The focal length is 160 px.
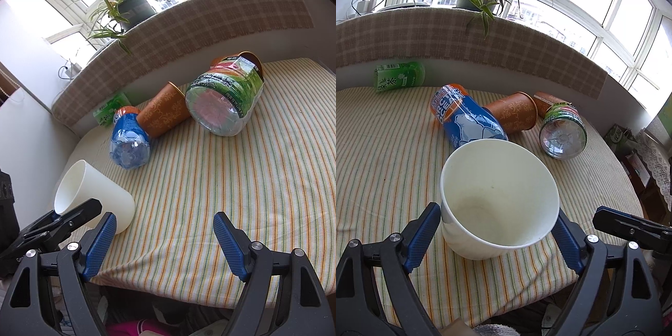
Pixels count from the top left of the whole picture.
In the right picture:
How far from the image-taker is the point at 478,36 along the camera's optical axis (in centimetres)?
26.6

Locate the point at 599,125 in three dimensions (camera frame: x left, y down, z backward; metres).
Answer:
(-0.470, -0.200, -0.654)

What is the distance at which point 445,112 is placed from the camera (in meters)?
0.187

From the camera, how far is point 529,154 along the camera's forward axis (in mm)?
113

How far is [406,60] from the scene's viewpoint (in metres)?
0.256

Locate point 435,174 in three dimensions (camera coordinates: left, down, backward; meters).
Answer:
(0.082, 0.008, -0.180)

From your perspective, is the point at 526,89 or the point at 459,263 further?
the point at 526,89

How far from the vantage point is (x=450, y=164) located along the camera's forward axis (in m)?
0.090

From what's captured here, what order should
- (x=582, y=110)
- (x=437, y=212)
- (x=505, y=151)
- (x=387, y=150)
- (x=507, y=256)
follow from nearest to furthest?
(x=437, y=212) < (x=505, y=151) < (x=507, y=256) < (x=387, y=150) < (x=582, y=110)

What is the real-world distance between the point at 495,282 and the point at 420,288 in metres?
0.073

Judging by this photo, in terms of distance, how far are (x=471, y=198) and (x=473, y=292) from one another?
0.309ft

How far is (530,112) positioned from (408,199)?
215mm

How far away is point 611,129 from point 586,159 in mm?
580

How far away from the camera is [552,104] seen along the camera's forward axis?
12.37 inches

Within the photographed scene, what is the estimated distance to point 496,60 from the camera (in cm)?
32.9

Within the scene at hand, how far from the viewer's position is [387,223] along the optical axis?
0.404 feet

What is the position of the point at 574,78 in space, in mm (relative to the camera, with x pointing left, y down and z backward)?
(-233, -282, -417)

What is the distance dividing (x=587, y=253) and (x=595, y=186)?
9.80 inches

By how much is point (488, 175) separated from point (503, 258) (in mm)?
91

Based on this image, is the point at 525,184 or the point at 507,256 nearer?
the point at 525,184

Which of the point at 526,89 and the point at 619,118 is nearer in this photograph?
the point at 526,89

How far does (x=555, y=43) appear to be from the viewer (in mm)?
313

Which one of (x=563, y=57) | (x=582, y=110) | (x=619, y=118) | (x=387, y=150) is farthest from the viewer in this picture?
(x=619, y=118)
